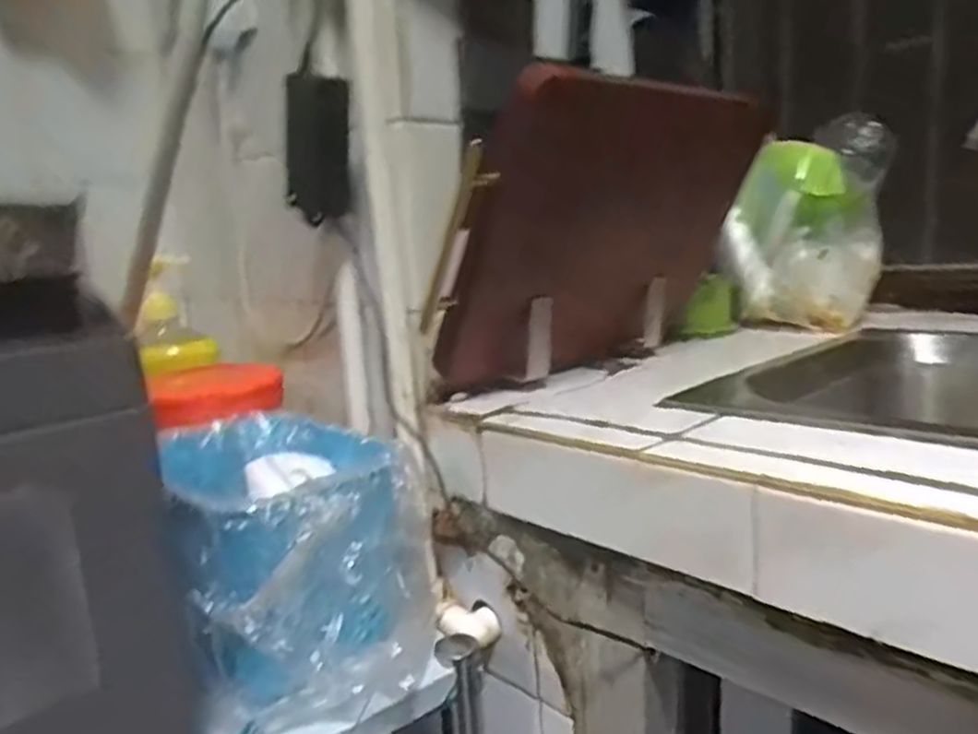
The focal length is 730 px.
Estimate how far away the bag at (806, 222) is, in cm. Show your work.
Edges: (840, 115), (839, 332)
True span ≈ 24.8 cm
Span in the image = sqrt((840 - 839)^2 + (332 - 115)^2) = 217 px
Depth = focal length * true span / span in the image = 730 * 24.8 / 217 = 83.4 cm
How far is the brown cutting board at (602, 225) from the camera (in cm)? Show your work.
Edges: (547, 61), (463, 389)
True span ≈ 28.6 cm
Span in the image = sqrt((547 - 463)^2 + (389 - 61)^2) = 339 px
Depth = focal length * true span / span in the image = 730 * 28.6 / 339 = 61.6 cm
